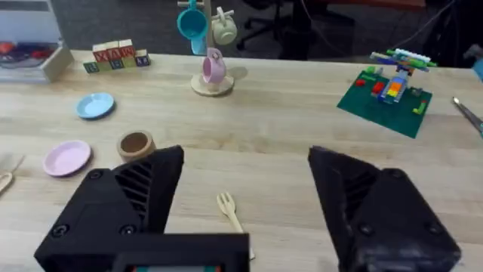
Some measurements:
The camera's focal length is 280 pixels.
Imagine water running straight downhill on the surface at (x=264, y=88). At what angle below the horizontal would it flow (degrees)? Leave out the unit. 0
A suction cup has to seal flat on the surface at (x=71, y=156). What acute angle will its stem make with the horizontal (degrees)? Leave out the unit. 88
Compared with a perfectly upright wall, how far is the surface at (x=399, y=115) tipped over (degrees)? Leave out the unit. 89
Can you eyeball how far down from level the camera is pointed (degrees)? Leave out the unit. 49
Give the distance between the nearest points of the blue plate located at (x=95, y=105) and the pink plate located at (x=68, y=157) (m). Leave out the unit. 0.067
